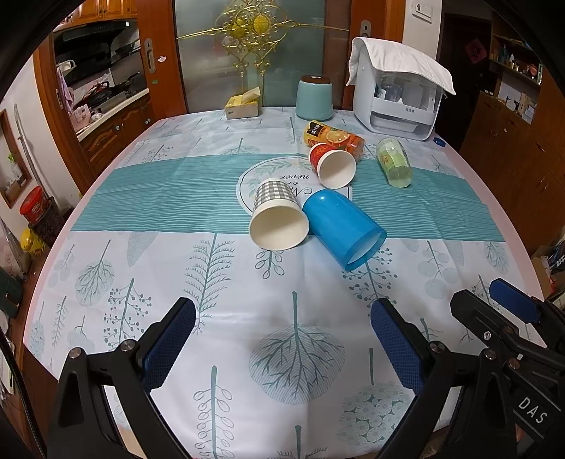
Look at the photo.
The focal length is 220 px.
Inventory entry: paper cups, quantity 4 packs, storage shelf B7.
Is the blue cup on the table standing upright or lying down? Lying on its side
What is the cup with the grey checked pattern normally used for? It is normally used for holding a beverage to drink.
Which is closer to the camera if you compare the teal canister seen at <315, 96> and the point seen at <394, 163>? The point seen at <394, 163>.
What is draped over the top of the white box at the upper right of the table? A white cloth
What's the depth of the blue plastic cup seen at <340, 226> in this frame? 0.246 m, roughly.
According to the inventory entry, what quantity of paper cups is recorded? The recorded quantity of paper cups is 4 packs.
